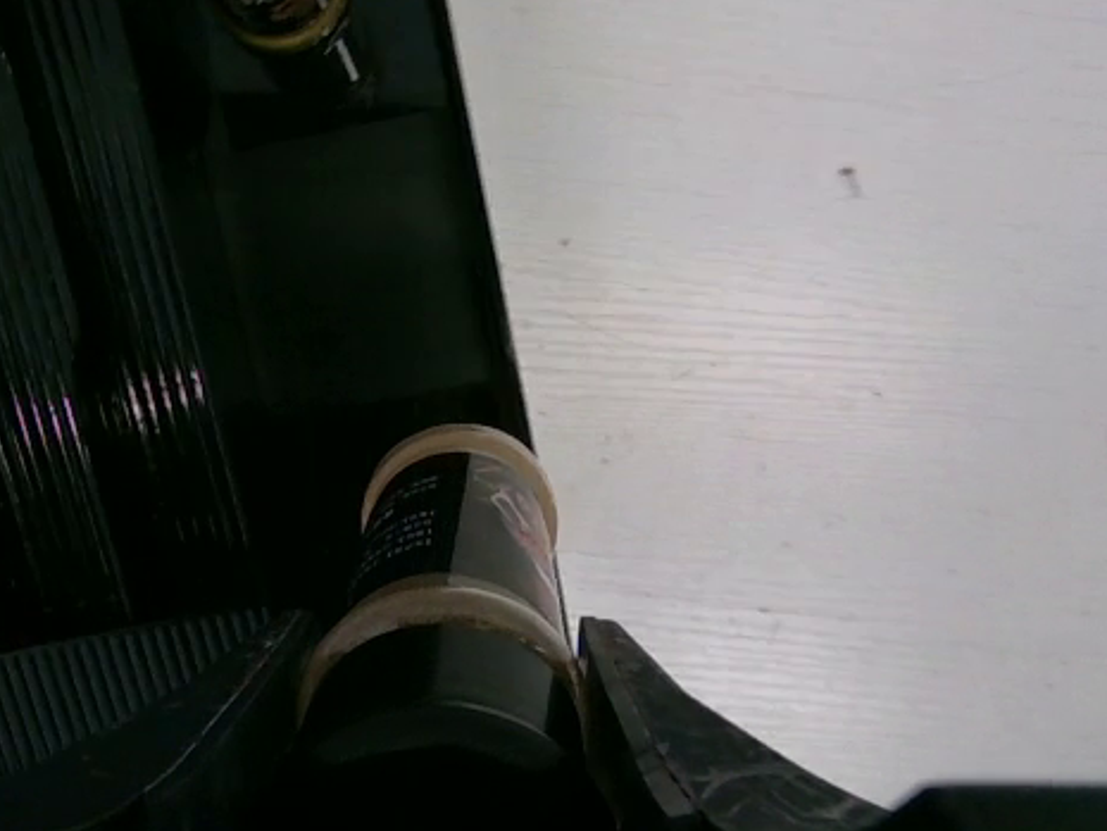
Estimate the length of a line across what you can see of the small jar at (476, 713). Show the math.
Real size ~ 3.3 cm
Opposite edges: (301, 713), (582, 713)
Size in the image = 582 - 301 = 281 px
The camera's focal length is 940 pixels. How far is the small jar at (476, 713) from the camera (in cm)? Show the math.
Depth = focal length * real size / size in the image = 940 * 3.3 / 281 = 11.0 cm
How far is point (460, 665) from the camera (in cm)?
10.8
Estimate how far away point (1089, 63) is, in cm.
27.7
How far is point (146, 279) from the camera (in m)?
0.27
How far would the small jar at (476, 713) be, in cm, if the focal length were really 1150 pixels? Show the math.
Depth = focal length * real size / size in the image = 1150 * 3.3 / 281 = 13.5 cm
